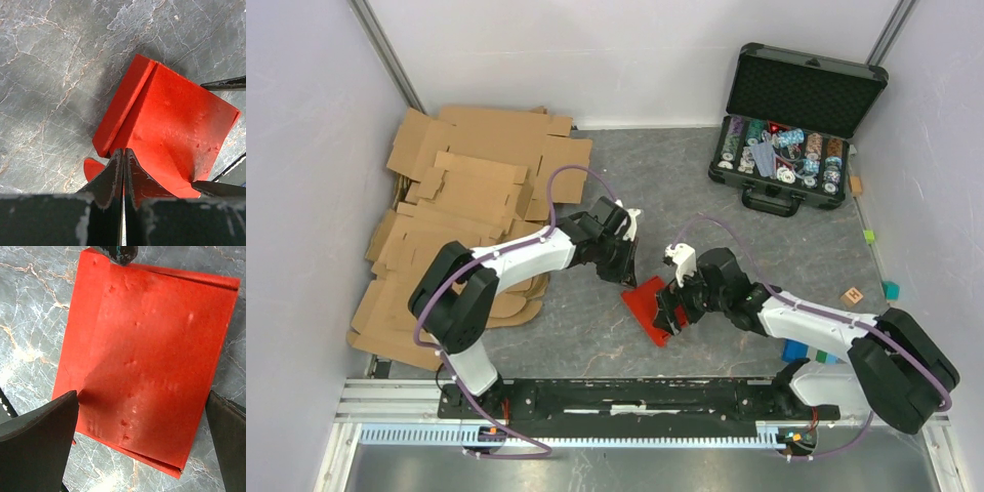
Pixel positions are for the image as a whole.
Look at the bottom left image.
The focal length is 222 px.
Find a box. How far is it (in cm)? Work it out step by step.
Location: (148, 359)
Edges: (121, 452), (160, 267)
Span in pixels = √((160 - 121)² + (452 - 267)²) = 189 px
Physical span ≈ 12.6 cm
Distance = focal length · physical span / span in pixels = 222 · 12.6 / 189 = 14.8 cm
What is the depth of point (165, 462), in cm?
14.6
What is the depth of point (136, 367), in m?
0.14
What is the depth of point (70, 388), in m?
0.15
